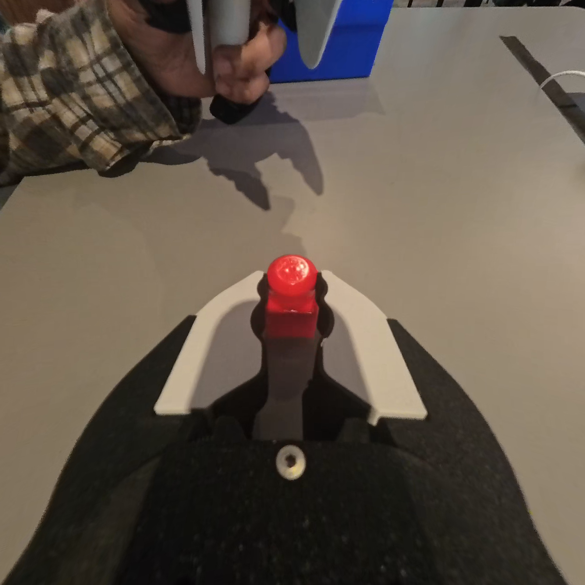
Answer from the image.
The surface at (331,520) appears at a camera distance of 4.2 centimetres.
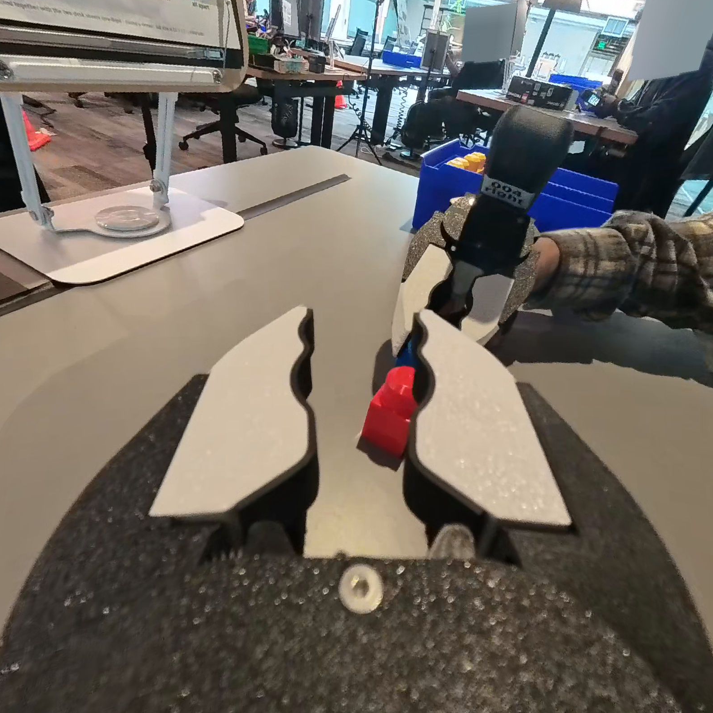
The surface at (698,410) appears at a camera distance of 33.8 centimetres.
